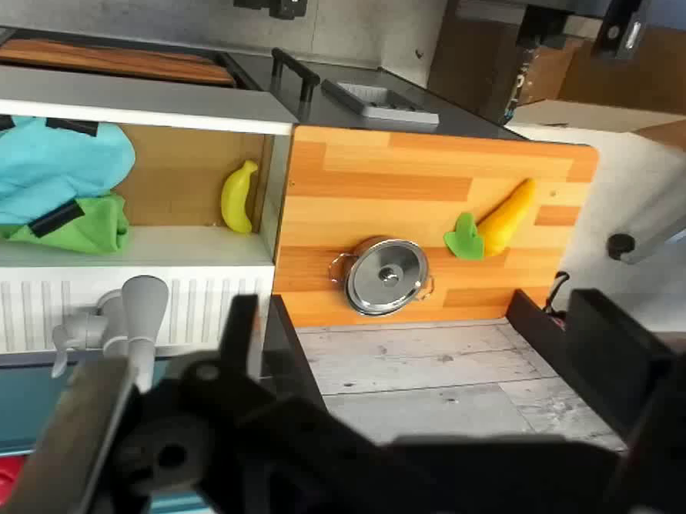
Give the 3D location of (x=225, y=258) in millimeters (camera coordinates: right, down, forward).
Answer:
(-135, 1, 642)

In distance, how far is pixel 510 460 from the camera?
0.304ft

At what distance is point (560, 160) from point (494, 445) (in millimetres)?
692

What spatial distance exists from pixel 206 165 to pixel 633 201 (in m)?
1.52

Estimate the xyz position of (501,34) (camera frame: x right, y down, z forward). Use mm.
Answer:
(272, -385, 982)

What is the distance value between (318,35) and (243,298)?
3.510ft

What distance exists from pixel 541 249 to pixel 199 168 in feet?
1.54

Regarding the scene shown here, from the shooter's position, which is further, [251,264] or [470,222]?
[470,222]

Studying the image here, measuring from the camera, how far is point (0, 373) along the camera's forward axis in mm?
551

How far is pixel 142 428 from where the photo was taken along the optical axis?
0.347 ft

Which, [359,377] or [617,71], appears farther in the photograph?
[617,71]

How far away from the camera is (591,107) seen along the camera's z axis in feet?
3.25

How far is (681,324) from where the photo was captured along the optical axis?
2.12 meters

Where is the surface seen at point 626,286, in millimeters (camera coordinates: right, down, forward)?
(946, 99, 1936)

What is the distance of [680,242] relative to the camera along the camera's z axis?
1.89 metres

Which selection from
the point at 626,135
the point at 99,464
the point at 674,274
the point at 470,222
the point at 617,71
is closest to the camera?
the point at 99,464

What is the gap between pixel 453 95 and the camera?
1.13m

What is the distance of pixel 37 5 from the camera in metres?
0.93

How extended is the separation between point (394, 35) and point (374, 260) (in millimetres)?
694

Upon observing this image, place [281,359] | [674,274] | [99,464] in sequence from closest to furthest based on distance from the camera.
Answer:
[99,464]
[281,359]
[674,274]

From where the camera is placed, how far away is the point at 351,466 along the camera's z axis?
0.08 metres

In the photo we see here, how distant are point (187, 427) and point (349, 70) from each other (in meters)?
1.08
